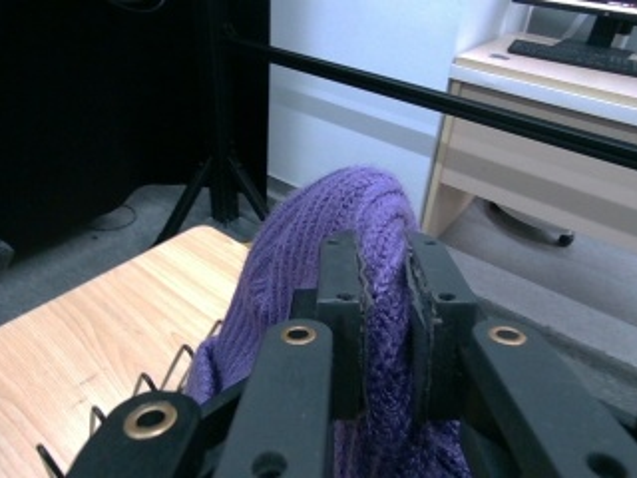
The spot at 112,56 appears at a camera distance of 1.410 metres.
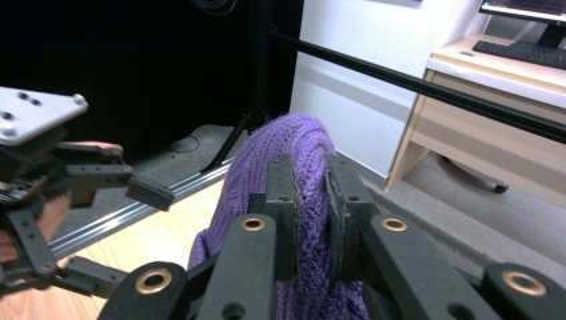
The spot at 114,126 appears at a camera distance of 1.383 metres.
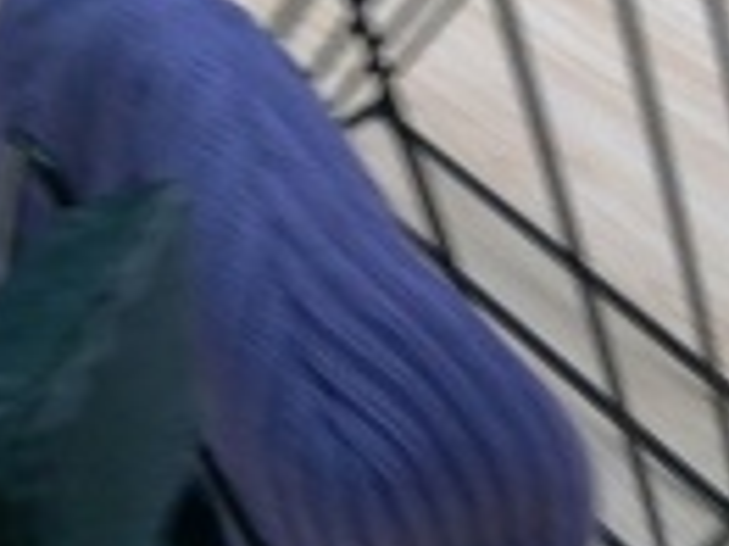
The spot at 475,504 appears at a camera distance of 0.212 metres.
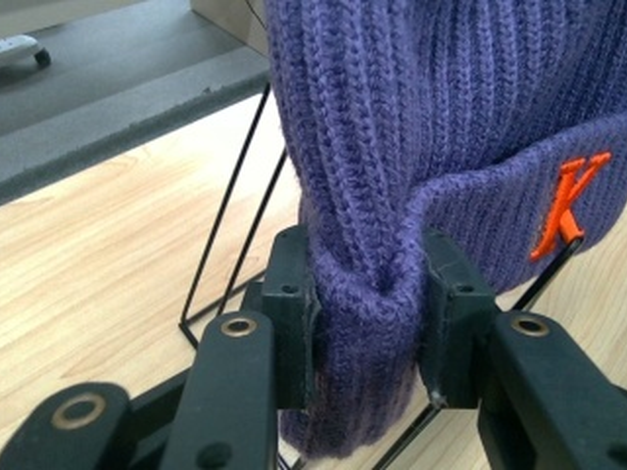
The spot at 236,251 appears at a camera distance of 0.349 metres.
